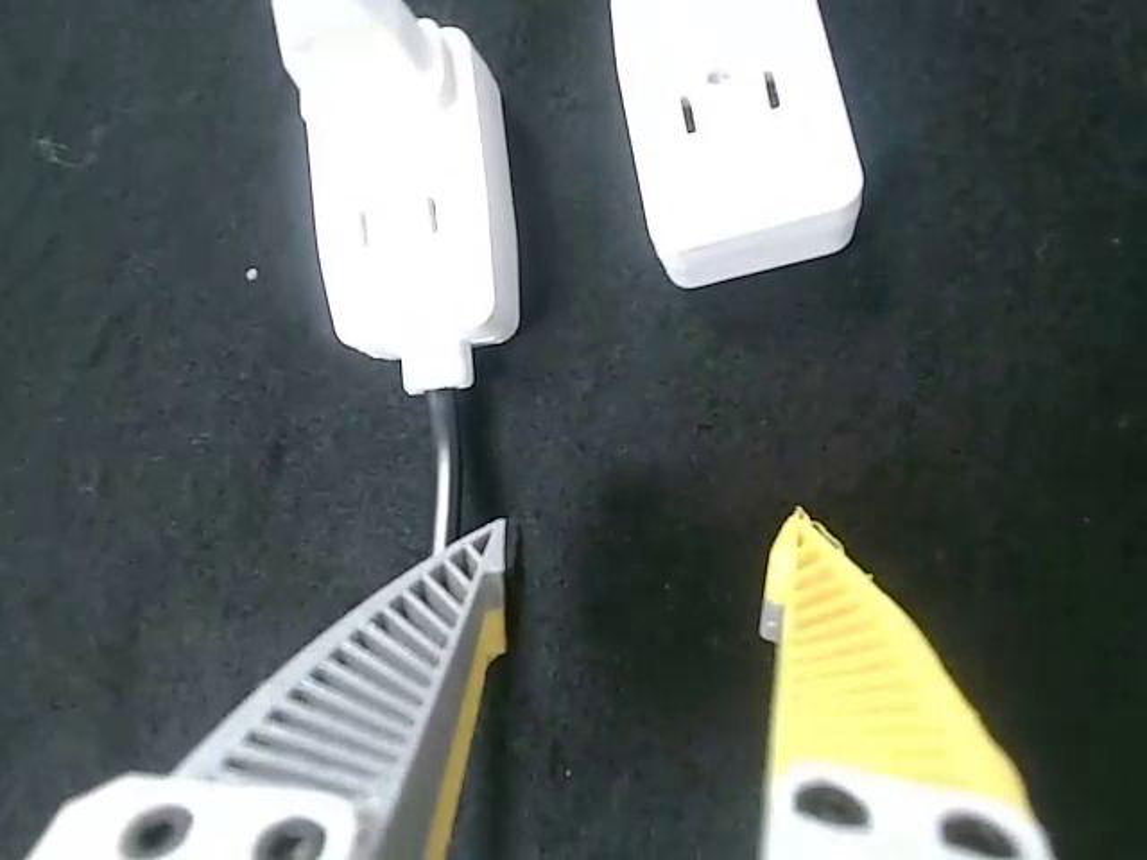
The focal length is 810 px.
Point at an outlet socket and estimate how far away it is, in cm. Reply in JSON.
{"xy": [737, 137], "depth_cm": 11.6}
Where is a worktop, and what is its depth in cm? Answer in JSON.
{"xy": [144, 450], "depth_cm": 15.7}
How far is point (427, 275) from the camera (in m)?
0.126
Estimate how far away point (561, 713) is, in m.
0.136
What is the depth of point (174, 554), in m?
0.153
